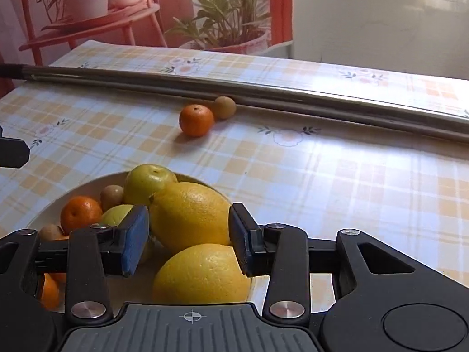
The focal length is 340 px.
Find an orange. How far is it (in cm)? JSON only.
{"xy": [195, 118], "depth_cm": 35.9}
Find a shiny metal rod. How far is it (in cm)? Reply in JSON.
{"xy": [366, 112], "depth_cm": 32.6}
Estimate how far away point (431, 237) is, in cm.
21.0
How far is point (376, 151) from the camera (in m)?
0.303
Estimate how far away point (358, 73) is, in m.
0.433
